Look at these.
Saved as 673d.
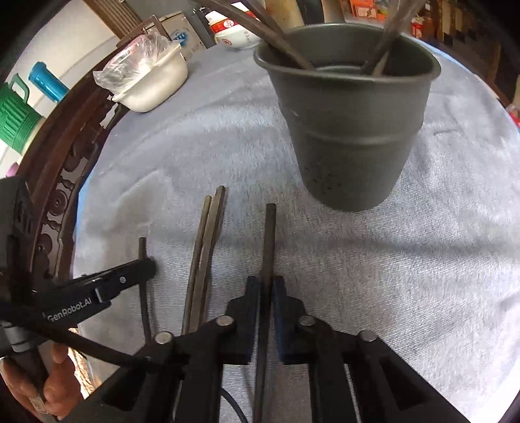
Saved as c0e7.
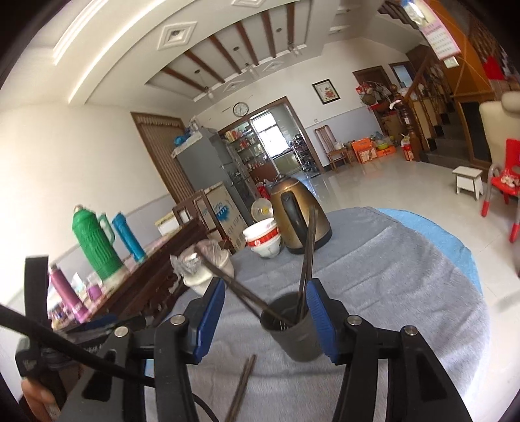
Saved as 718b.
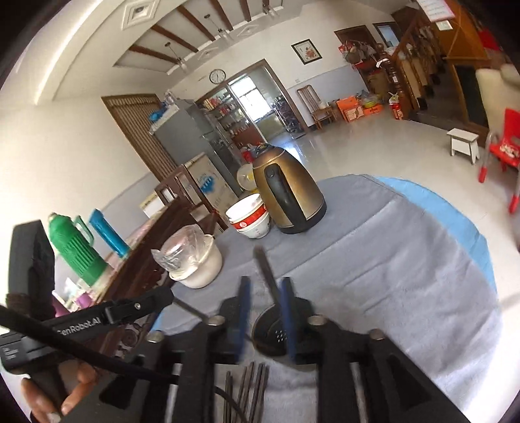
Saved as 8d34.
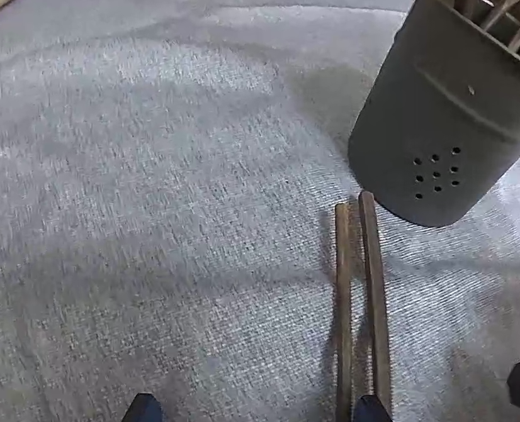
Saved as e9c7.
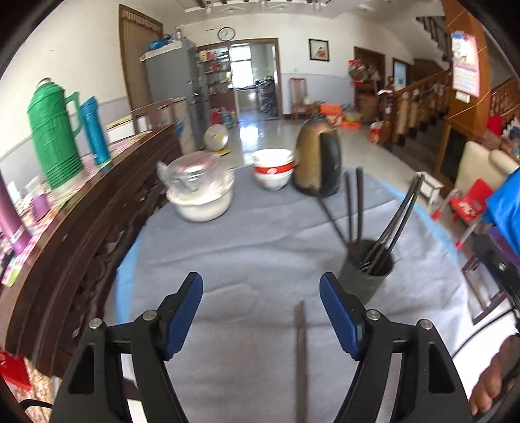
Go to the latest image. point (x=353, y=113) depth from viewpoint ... 3521 millimetres
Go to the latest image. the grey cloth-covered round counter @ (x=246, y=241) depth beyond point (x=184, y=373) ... 219 millimetres
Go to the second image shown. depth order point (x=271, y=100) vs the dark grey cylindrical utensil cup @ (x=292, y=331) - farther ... point (x=271, y=100)
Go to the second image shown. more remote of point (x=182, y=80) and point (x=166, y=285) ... point (x=182, y=80)
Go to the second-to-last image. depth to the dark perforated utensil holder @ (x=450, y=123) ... 115 millimetres
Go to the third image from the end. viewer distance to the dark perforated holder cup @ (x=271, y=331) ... 243 millimetres
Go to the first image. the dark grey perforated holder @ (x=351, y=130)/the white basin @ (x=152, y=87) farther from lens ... the white basin
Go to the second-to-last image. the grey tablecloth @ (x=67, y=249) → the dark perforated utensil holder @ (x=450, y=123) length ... 134 millimetres
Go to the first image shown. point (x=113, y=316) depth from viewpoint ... 166 millimetres
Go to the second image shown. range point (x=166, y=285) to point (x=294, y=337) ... 630 millimetres
